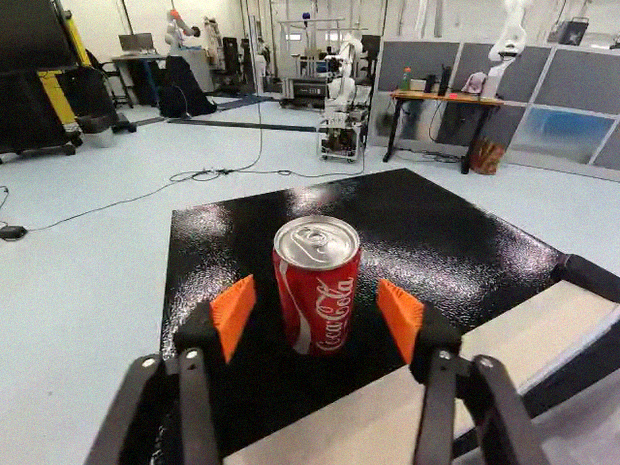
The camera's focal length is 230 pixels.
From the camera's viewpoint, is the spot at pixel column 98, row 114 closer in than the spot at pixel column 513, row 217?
Nope

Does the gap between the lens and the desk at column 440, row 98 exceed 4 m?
Nope

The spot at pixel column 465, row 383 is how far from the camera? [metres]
0.11 m

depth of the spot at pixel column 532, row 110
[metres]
2.53 m

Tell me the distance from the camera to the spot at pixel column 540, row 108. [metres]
2.49 m

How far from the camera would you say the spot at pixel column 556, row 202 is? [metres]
2.13 m

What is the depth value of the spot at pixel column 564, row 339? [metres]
0.20 m

